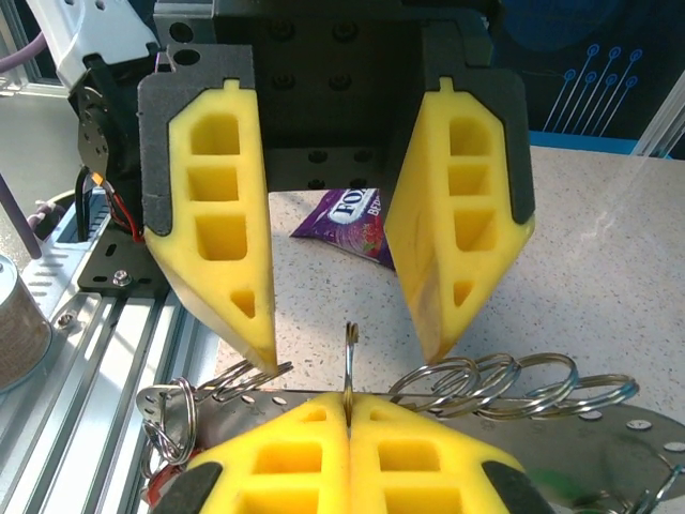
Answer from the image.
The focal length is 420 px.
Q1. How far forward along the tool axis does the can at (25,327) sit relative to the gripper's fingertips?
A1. 150 millimeters

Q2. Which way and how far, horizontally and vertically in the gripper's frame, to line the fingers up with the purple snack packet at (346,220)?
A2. 1 millimeter left, then 75 millimeters down

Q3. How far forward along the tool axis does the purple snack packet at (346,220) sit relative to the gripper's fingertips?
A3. 322 millimeters

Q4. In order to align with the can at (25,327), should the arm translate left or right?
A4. left

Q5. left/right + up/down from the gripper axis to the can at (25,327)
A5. 206 millimeters left / 83 millimeters down

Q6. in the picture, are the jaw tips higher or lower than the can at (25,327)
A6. lower

